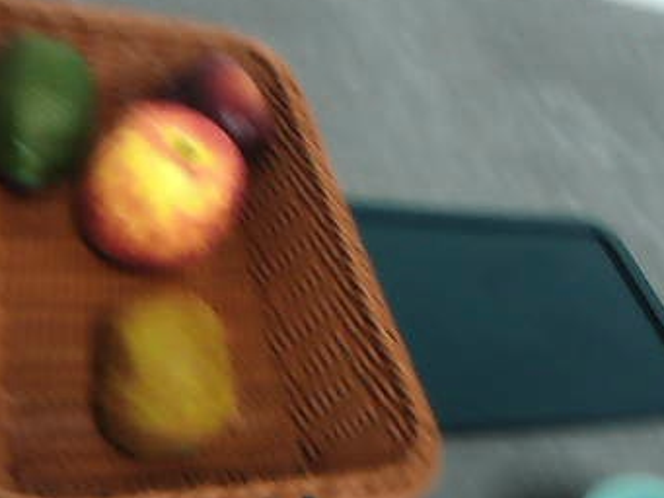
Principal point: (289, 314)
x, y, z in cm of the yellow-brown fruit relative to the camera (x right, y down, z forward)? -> (-4.7, 2.3, 34.0)
